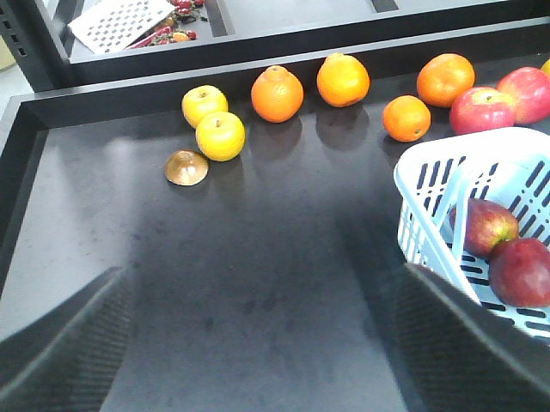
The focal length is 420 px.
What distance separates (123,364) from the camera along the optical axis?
1.655 ft

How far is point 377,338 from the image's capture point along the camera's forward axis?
1.662ft

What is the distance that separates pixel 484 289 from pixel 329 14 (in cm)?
74.1

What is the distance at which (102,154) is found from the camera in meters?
0.750

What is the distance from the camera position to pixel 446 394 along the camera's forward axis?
0.308 feet

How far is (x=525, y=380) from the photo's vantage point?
0.226 ft

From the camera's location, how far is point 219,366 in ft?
1.627

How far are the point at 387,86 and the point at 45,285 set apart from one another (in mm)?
675

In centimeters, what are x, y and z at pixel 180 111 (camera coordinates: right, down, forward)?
(-16.5, -15.1, 82.2)

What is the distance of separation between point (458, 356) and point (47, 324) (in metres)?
0.086

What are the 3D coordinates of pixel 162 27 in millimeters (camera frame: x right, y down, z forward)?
(-238, -374, 988)

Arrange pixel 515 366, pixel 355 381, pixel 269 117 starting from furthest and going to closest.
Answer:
pixel 269 117 > pixel 355 381 > pixel 515 366

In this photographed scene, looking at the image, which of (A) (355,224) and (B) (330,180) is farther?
(B) (330,180)

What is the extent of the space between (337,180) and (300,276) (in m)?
0.183

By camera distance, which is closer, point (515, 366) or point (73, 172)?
point (515, 366)

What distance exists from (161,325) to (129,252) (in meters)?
0.127

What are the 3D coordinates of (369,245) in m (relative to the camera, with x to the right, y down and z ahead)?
(0.146, 0.079, 0.593)

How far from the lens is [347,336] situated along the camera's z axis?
510 mm

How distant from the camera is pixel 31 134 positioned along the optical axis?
0.767 metres

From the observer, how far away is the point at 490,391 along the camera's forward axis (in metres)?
0.078

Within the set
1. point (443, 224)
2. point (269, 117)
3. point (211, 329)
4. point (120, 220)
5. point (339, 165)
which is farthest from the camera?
point (269, 117)

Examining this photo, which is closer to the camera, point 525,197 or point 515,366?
point 515,366

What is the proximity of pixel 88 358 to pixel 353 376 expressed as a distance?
0.447m
